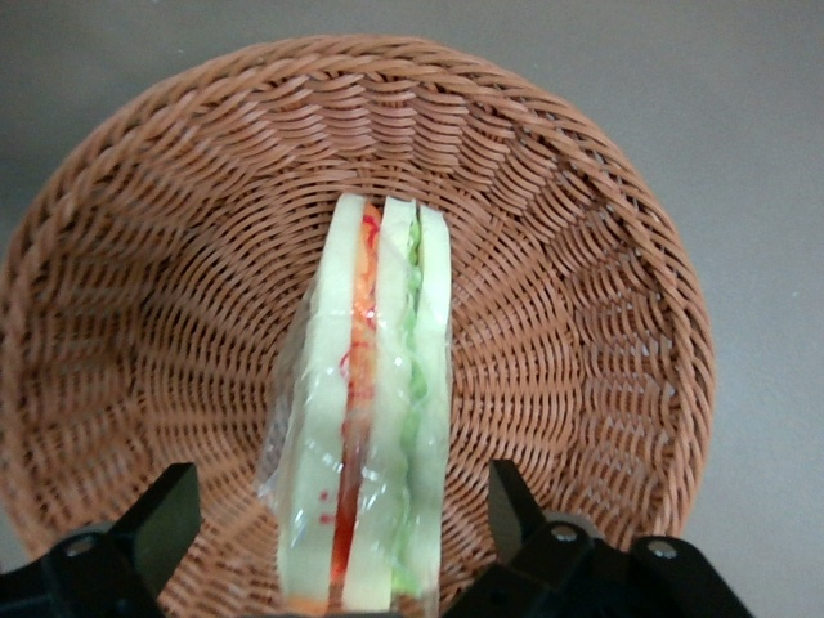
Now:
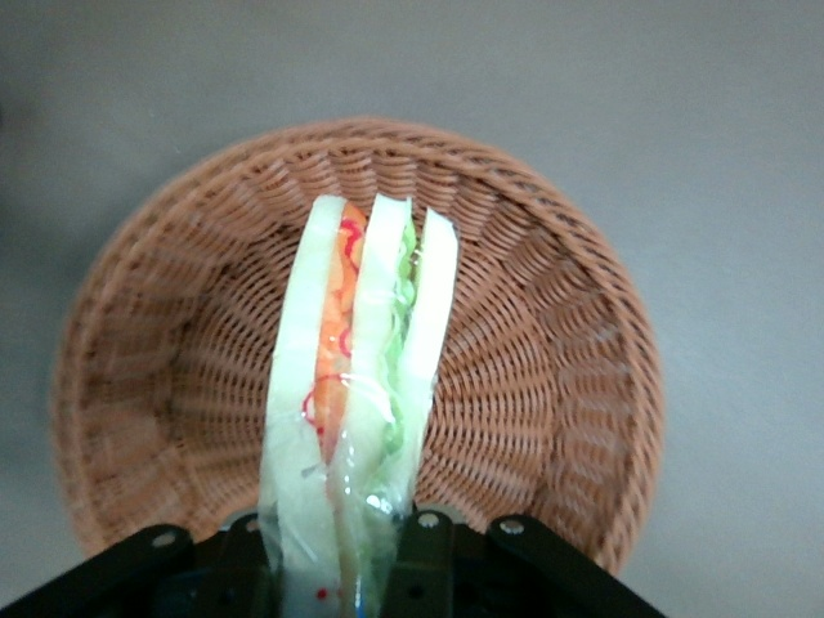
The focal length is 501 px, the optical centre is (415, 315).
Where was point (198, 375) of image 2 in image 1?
[172, 323]
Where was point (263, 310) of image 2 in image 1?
[257, 259]
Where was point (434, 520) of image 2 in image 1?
on the gripper
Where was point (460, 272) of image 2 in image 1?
[494, 248]
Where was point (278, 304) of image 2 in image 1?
[277, 255]
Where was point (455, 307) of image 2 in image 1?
[481, 287]
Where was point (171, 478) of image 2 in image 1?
[126, 435]
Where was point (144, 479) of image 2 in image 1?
[93, 433]
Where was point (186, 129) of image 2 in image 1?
[193, 25]
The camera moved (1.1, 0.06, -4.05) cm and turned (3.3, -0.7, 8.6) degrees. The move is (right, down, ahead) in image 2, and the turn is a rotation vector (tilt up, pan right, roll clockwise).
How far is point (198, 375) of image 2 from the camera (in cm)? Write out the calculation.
In image 1: (172, 323)
Lens distortion: small
Without the rotation = (172, 323) rotated by (-3.3, 0.7, -8.6) degrees = (184, 387)
Shift in x = 184 − 198 = -14 px
Pixels from centre = 184 − 415 = -231 px
Depth = (focal length × move right − pixels from centre × move ahead) ÷ shift = (501 × 1.1 − (-231) × (-4.05)) ÷ (-14) = (551.1 − 935.55) ÷ (-14) = -384.45 ÷ (-14) = 27.5 cm
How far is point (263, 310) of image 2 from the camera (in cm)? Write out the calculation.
In image 1: (257, 259)
Lens distortion: small
Without the rotation = (257, 259) rotated by (-3.3, 0.7, -8.6) degrees = (260, 312)
Shift in x = 260 − 263 = -3 px, too small to triangulate
Depth by eye ≈ 27.3 cm
